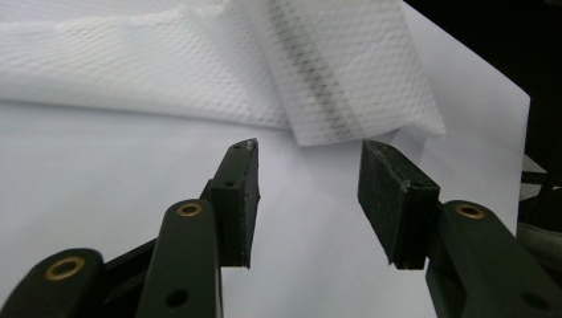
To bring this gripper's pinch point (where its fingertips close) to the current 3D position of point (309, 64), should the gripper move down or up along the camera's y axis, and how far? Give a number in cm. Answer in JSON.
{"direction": "up", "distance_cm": 7.0}

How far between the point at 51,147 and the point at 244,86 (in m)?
0.139

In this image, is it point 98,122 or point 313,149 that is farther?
point 313,149

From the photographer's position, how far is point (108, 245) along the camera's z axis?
157 millimetres

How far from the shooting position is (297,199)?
0.208m

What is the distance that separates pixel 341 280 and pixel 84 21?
0.873 ft

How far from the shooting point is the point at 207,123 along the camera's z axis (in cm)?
21.3

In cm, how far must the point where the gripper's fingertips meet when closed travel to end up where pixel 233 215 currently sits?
4.3

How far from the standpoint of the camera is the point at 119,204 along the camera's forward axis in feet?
0.551

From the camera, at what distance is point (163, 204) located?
0.577 feet

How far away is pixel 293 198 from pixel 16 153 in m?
0.169

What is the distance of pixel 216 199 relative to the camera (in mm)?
77

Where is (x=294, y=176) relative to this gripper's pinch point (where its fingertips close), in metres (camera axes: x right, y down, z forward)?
(0.000, 0.011, 0.105)

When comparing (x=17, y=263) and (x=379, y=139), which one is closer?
(x=17, y=263)

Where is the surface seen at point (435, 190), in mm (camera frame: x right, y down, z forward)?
(41, 8, 76)

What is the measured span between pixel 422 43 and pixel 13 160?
427 mm

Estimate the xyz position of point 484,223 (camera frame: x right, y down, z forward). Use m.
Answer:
(0.049, 0.015, 0.068)

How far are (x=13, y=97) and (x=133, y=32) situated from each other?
3.71 inches

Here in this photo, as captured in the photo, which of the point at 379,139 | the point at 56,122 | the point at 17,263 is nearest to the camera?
the point at 17,263

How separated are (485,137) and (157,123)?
0.346 meters

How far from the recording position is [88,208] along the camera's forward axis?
0.531 ft

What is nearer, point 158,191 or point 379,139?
point 158,191

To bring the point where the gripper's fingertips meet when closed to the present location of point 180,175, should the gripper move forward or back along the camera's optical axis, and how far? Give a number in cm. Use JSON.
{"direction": "forward", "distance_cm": 7.6}

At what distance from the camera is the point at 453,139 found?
305mm

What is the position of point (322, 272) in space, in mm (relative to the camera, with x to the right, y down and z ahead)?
(27, 75, 189)

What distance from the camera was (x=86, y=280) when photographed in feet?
0.179

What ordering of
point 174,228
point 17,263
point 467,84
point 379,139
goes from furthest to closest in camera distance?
point 467,84 → point 379,139 → point 17,263 → point 174,228
